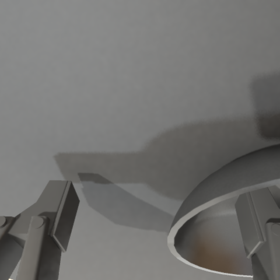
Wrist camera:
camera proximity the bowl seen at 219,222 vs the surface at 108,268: bowl seen at 219,222
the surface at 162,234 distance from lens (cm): 18
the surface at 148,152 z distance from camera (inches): 4
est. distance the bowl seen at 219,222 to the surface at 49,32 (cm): 13
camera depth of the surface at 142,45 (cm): 7
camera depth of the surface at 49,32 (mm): 75
